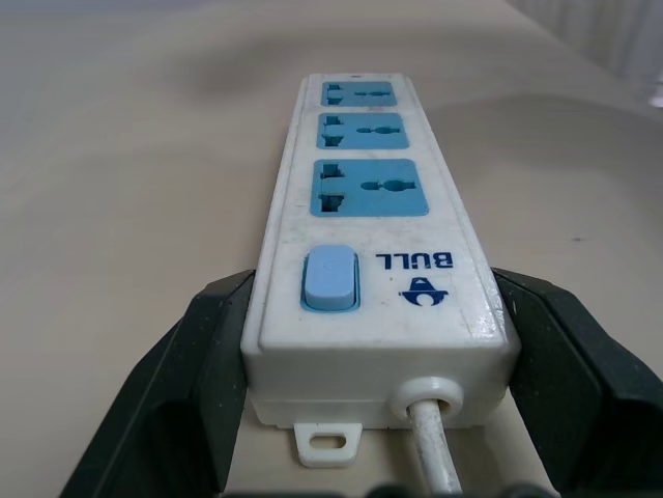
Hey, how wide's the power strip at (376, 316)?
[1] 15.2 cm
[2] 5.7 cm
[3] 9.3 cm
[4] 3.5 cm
2
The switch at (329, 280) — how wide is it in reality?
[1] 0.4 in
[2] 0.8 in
1
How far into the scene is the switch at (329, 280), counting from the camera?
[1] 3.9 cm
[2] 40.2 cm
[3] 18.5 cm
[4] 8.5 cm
4
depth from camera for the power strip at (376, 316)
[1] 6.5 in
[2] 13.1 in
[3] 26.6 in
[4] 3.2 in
4
